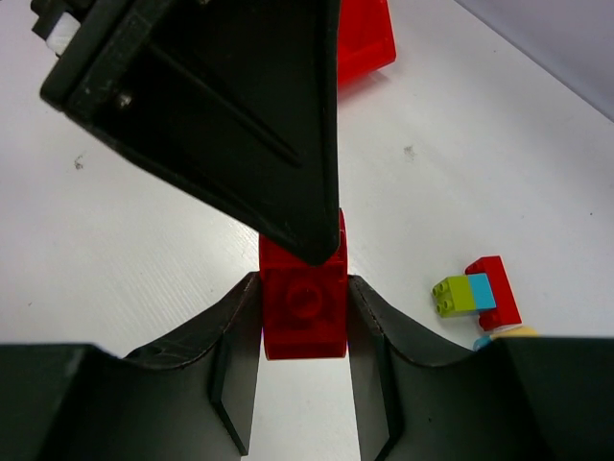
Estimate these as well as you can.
Q1. depth of the spot at pixel <272, 316>
Report lengths in cm.
A1. 13.8 cm

Q2. What distance separates the spot at pixel <583, 157> from the camera, in cm?
A2. 44.7 cm

Q3. Estimate the true distance between the spot at pixel <111, 218> and the spot at pixel <378, 61>. Report lengths in cm.
A3. 33.8 cm

Q4. Estimate the real-world distance between the spot at pixel <416, 253> and the spot at pixel <583, 157>. Report lengths in cm.
A4. 25.8 cm

Q5. distance from camera to the spot at pixel <416, 253>, in cm?
A5. 37.6 cm

